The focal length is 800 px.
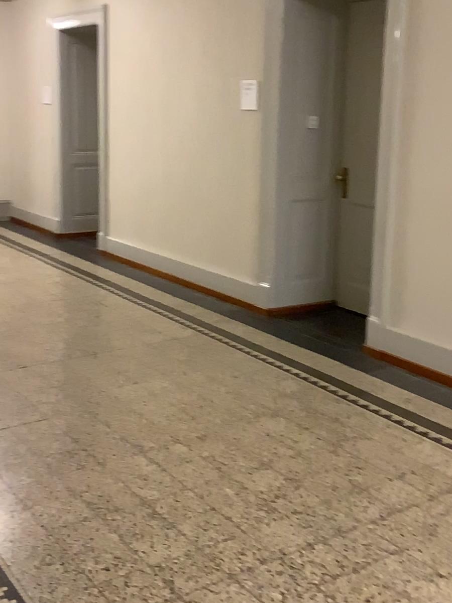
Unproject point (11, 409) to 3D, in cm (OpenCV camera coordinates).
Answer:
(-108, 54, 413)

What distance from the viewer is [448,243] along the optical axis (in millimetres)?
4531

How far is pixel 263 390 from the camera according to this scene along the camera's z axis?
14.6ft

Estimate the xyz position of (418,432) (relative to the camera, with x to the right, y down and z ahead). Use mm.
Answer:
(935, 632, 3948)

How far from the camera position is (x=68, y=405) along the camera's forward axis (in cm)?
419

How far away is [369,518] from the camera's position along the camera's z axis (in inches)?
124

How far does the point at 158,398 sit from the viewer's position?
14.2 ft

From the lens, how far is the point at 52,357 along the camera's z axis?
497cm

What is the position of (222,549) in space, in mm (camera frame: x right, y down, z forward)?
(-12, 870, 2924)

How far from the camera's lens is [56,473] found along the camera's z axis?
345 centimetres

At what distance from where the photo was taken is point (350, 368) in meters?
4.84

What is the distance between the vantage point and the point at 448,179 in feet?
14.7
